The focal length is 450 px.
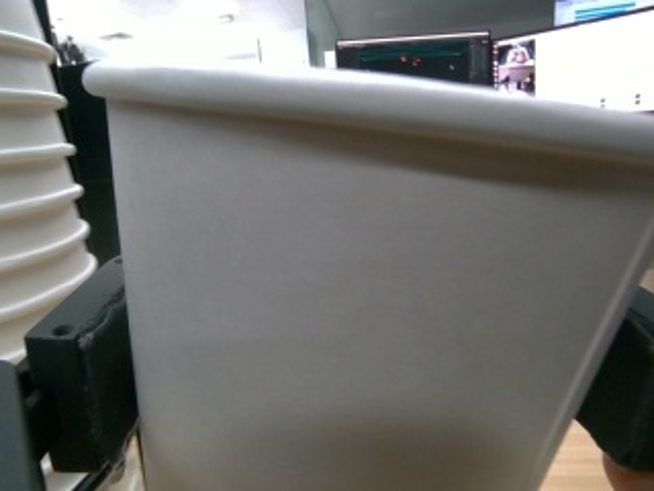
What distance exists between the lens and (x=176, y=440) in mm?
69

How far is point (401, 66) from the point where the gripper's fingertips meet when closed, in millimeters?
1769

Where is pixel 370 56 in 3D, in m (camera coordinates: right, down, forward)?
(0.165, -0.718, 1.691)

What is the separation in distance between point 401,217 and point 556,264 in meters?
0.02

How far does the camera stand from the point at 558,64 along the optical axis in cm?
168.8

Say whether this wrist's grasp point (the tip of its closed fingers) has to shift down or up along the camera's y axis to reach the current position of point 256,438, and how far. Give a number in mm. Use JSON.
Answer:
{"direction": "down", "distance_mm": 22}

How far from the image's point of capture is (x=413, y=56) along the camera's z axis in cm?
171.5

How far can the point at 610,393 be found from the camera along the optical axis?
0.07 m

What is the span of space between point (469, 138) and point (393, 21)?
474.3 cm

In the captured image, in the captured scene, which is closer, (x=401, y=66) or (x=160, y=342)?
(x=160, y=342)

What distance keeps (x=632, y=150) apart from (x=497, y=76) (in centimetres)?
198.1

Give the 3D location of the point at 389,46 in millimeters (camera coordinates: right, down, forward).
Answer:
(235, -757, 1693)

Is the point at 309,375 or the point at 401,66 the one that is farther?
the point at 401,66

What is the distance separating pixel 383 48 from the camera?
1.69m

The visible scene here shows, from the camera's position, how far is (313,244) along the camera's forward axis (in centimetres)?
5.3

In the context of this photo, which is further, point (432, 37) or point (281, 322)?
point (432, 37)

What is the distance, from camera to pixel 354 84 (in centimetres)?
4.5

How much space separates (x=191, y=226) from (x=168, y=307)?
0.01m

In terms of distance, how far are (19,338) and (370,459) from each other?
12.0 cm

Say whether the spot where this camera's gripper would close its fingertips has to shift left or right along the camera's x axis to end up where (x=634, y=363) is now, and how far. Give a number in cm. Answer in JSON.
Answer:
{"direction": "right", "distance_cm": 4.2}

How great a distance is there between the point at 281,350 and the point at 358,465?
2.3 cm

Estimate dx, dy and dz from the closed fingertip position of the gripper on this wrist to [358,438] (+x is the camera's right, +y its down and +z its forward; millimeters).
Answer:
(1, 21, -49)

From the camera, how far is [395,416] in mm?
62

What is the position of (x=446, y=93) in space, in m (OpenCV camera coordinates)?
(0.012, -0.016, 0.046)

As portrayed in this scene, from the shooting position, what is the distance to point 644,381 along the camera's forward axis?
0.07 meters
